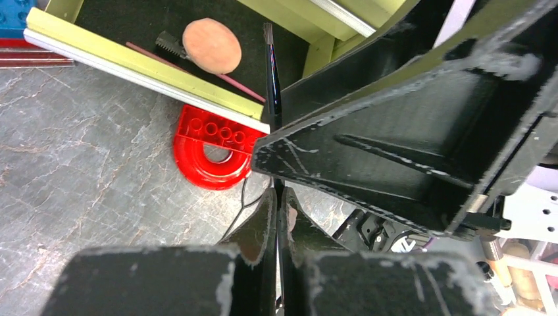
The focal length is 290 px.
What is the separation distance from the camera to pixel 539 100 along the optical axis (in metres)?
0.08

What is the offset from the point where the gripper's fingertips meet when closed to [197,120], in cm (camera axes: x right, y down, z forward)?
(-8.6, -5.8, 14.2)

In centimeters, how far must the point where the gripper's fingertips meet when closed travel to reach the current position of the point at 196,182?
17.7

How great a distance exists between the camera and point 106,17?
0.830 ft

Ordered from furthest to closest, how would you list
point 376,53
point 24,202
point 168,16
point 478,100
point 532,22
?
1. point 168,16
2. point 24,202
3. point 376,53
4. point 478,100
5. point 532,22

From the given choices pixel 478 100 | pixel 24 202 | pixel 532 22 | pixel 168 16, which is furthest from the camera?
pixel 168 16

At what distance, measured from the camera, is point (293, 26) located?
0.34 m

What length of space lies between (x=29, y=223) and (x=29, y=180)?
1.42 inches

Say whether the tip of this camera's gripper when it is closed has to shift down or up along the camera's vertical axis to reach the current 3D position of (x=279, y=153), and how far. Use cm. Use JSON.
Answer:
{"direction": "up", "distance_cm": 2.1}

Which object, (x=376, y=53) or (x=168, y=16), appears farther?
(x=168, y=16)

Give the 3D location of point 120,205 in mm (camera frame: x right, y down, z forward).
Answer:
(-157, 45, 271)

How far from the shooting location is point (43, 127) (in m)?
0.24

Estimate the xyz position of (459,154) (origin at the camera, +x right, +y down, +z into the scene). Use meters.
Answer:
(0.065, -0.002, 0.104)

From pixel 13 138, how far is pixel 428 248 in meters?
0.57

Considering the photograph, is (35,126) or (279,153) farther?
(35,126)

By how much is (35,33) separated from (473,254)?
0.68 m

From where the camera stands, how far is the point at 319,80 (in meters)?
0.15

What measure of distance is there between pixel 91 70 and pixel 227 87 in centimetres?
12.6

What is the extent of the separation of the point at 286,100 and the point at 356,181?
0.199 feet

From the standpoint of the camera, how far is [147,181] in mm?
284

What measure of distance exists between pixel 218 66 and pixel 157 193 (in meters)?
0.14

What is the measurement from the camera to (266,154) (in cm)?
11.2

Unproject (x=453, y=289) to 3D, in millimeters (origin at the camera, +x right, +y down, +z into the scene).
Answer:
(19, 14, 31)

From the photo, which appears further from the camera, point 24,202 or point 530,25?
point 24,202

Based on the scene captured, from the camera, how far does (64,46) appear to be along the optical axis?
19.2cm

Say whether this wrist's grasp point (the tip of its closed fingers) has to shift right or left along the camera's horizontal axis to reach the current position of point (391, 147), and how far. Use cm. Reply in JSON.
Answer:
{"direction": "right", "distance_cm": 4.2}

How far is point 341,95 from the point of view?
0.489 ft
